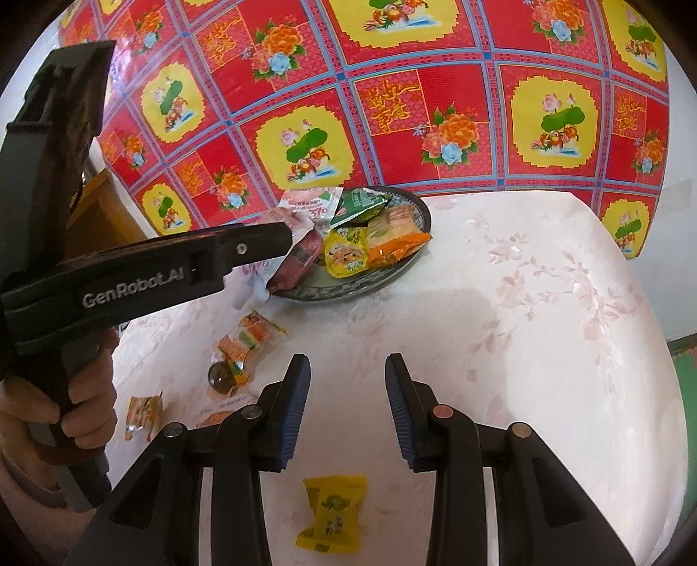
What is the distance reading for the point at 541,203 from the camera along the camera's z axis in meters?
0.214

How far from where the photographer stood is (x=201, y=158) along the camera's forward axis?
0.978ft

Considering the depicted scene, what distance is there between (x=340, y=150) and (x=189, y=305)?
0.840 ft

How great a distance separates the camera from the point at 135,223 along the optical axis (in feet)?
1.353

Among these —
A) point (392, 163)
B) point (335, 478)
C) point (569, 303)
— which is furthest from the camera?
point (392, 163)

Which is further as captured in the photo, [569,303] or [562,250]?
[562,250]

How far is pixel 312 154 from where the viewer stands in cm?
28.1

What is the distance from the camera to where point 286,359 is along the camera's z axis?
191 millimetres

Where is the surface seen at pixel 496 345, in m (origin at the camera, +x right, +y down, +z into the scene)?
(0.091, 0.033, 0.145)

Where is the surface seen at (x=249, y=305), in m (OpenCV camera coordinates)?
(-0.097, 0.013, 0.248)

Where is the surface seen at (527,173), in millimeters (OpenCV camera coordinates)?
(203, -135, 234)

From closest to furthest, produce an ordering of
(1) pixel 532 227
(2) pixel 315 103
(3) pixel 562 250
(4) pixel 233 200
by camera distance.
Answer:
(3) pixel 562 250, (1) pixel 532 227, (2) pixel 315 103, (4) pixel 233 200

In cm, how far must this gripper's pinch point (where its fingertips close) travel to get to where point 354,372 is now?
4.2

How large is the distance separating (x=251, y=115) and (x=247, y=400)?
0.296 meters

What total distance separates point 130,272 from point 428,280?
0.617ft

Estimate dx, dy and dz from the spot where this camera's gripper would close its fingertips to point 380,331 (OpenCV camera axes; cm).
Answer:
(2.1, -0.9, 5.4)

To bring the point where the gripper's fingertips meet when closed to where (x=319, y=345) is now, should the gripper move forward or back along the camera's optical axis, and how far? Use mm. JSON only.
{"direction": "forward", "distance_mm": 63}

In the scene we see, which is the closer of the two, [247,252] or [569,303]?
[247,252]

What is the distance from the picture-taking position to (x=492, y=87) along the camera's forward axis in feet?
0.576

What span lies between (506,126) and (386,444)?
30.2 centimetres

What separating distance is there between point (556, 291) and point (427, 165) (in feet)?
0.629

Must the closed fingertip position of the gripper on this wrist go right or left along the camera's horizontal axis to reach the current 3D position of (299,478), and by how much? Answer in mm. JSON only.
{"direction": "left", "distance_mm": 31}

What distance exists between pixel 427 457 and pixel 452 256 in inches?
6.82

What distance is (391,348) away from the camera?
0.563 ft

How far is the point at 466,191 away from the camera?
0.275 metres

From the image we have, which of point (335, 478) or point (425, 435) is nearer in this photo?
point (425, 435)

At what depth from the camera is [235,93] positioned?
0.224 metres
